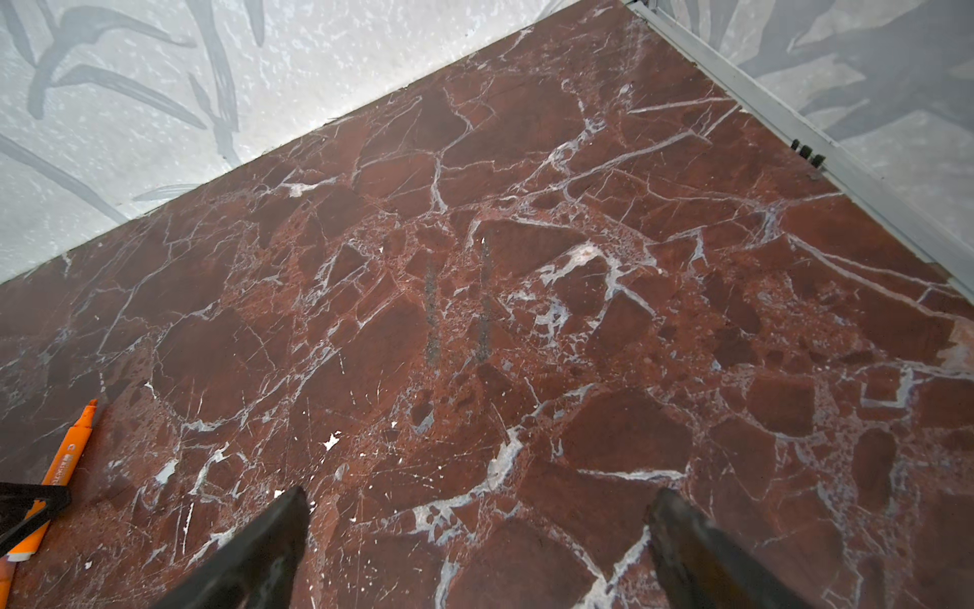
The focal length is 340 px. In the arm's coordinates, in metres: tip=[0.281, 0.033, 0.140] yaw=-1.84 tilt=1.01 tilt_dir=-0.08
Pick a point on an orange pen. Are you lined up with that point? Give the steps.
Orange pen: pixel (69, 453)
Spot straight below the gripper: (534, 509)
Error right in the picture ≈ -0.417 m
Error up in the picture ≈ 0.045 m
Picture right, in the arm's axes = (cos(yaw), sin(yaw)) = (cos(-1.84), sin(-1.84)) = (-0.266, -0.964)
Picture up, in the arm's axes = (-sin(yaw), cos(yaw)) = (0.964, -0.266)
Move = error right * picture right + error up * picture up = -0.417 * (-0.266, -0.964) + 0.045 * (0.964, -0.266) = (0.154, 0.390) m
Target = tip + move = (0.281, 0.033) + (0.154, 0.390) = (0.435, 0.423) m
Distance to move = sqrt(0.154^2 + 0.390^2) = 0.419 m
Lined up (within 0.02 m)? 0.419 >= 0.02, so no
